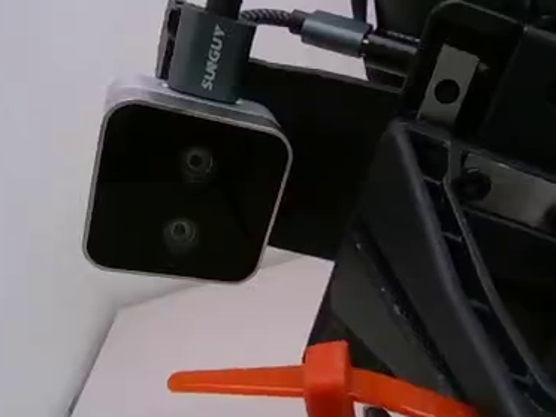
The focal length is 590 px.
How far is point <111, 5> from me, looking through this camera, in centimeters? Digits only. 87.0
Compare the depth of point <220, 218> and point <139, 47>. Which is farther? point <139, 47>
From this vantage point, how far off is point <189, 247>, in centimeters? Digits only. 13.9
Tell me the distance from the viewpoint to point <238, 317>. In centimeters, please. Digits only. 87.9
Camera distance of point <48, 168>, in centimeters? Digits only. 94.8
